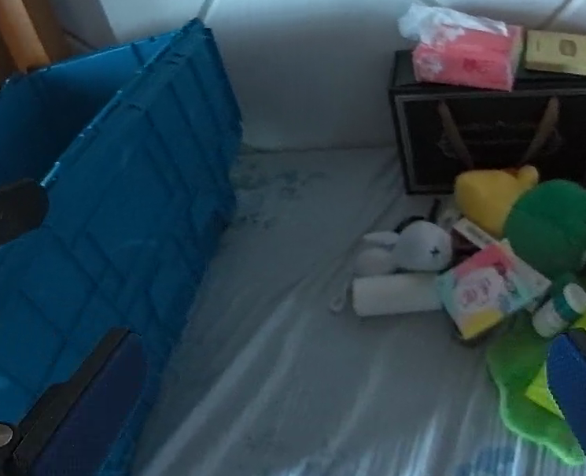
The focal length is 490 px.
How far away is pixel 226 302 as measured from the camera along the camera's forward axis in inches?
25.43

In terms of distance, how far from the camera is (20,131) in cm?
72.6

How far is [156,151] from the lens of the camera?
498 mm

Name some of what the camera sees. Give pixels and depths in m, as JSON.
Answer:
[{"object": "green cloth", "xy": [524, 407], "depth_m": 0.418}]

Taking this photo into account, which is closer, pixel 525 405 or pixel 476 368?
pixel 525 405

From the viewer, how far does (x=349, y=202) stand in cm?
71.0

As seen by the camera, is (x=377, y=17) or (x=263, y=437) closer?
(x=263, y=437)

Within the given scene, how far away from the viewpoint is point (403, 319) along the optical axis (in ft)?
1.793

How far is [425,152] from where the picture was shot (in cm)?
62.1

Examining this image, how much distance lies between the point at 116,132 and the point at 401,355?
379mm

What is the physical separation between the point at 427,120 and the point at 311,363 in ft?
1.080

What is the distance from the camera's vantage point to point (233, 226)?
75.2 cm

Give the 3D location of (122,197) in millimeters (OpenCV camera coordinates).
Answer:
(-166, -37, 449)

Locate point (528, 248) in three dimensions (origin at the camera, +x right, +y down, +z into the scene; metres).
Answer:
(0.252, 0.015, 0.480)

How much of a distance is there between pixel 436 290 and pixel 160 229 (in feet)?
1.009

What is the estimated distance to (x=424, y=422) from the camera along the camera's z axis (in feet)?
1.491

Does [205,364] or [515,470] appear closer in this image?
[515,470]

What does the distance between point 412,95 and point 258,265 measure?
309 millimetres
